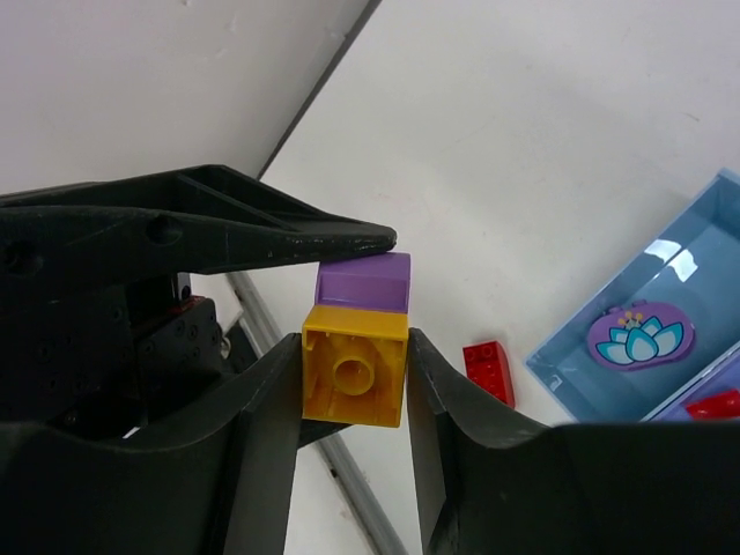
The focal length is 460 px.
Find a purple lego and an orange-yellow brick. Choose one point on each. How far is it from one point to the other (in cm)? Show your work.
Purple lego: at (374, 282), depth ≈ 15.5 cm
Orange-yellow brick: at (353, 347), depth ≈ 14.0 cm
Difference in the image plane ≈ 2.1 cm
Depth difference = 15.5 - 14.0 = 1.5 cm
Total distance = √(difference in the image plane² + depth difference²) = √(2.1² + 1.5²) = 2.6 cm
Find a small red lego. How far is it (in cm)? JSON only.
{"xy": [487, 363], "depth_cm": 38.0}
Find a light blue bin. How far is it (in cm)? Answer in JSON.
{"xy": [687, 268], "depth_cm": 31.9}
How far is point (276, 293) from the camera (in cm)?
58.3
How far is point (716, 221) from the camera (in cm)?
31.1
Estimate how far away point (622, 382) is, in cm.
33.0
